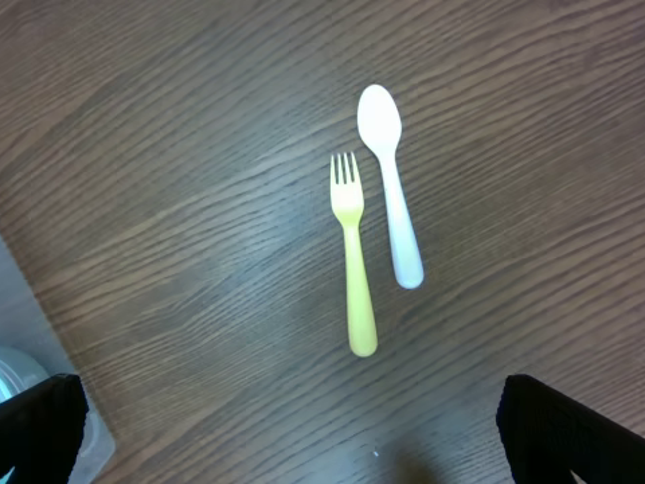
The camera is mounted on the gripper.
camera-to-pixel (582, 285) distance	35.6 centimeters
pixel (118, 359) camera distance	35.8 centimeters
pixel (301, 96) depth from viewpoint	35.4 centimeters
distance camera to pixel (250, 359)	35.8 centimeters
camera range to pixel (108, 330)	35.8 centimeters
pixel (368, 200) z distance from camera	35.5 centimeters
